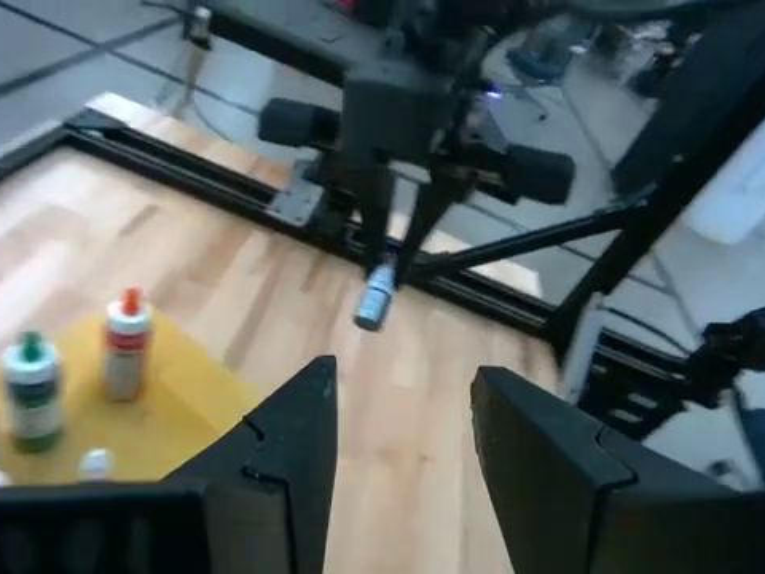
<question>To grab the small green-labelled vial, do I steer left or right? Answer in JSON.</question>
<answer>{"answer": "left"}</answer>
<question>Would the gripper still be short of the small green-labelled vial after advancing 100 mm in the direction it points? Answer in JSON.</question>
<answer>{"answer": true}</answer>
